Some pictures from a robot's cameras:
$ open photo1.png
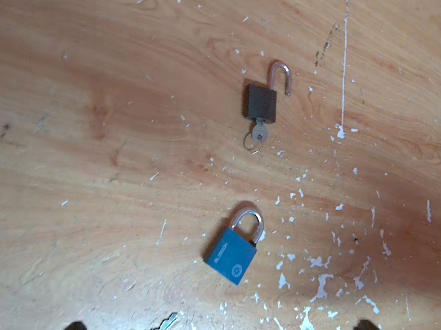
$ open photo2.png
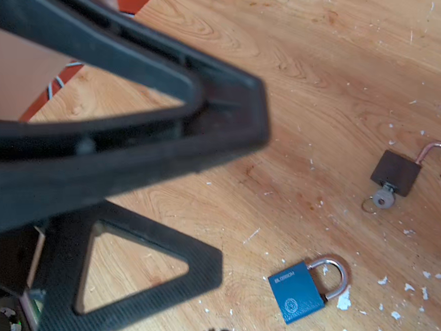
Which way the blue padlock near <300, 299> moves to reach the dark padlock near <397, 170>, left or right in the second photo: right.
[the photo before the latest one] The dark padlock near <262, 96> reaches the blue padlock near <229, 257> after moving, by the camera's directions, 3.0 cm to the left, 13.4 cm down and 1.9 cm back.
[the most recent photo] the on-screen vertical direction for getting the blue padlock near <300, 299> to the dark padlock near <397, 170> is up
